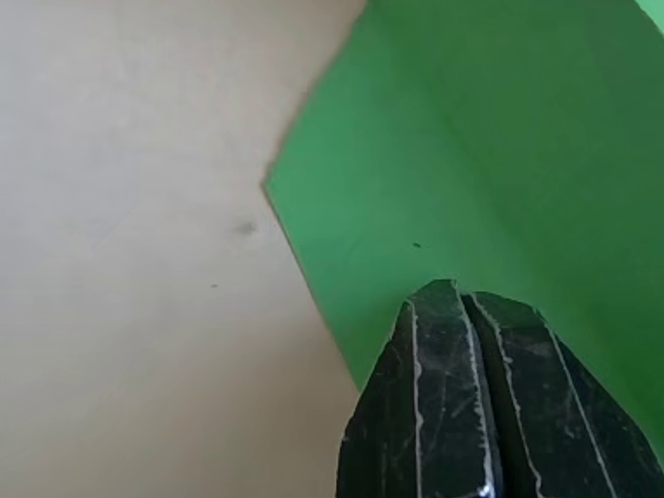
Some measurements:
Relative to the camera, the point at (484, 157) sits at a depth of 11.0 cm.
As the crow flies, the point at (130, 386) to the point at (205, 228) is 2.8 cm.
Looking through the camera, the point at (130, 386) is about 10.2 cm away.
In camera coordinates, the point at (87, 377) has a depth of 10.3 cm.
